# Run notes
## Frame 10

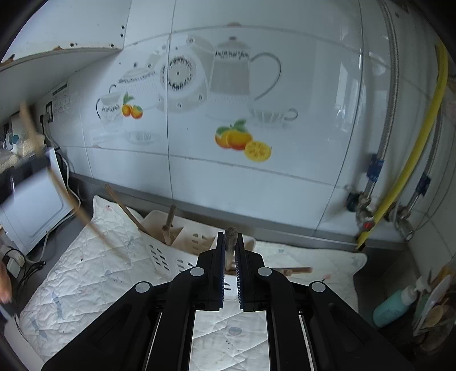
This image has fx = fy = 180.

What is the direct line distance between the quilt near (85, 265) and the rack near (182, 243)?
Around 30.1 cm.
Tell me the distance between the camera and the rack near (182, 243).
Around 29.9 cm.
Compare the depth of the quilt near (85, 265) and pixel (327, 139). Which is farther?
The quilt near (85, 265).
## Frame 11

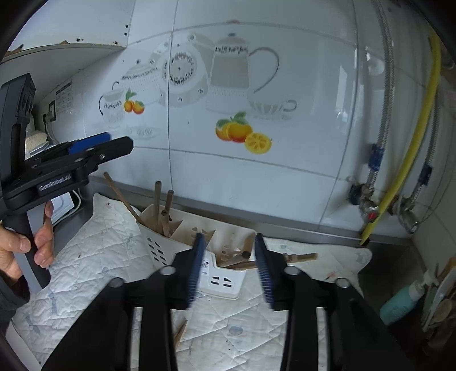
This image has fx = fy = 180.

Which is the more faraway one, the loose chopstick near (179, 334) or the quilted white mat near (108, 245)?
The quilted white mat.
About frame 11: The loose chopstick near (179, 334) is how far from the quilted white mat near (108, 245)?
Around 29.3 cm.
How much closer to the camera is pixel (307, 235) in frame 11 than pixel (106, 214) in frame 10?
12.2 cm.
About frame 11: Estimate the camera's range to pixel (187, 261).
Around 8.6 cm.
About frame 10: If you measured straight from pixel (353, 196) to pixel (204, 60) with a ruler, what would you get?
Around 35.9 cm.
